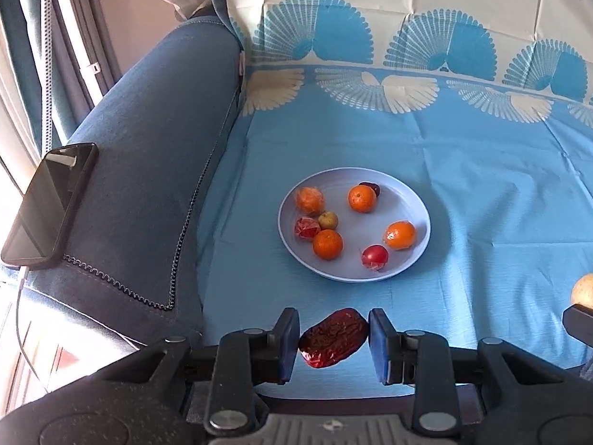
Is the width of the smooth pale plate above 31cm? Write 1 for yes and 0 for no. Answer: 0
Tell me the distance from the viewpoint to the smooth pale plate. [cm] Answer: Around 47.2cm.
Please compute the straight-line distance between the smooth pale plate seen at 360,231 and the blue cloth seen at 538,205. [cm] Answer: Around 30.5cm.
What is the depth value of the phone? [cm] Answer: Around 24.1cm.
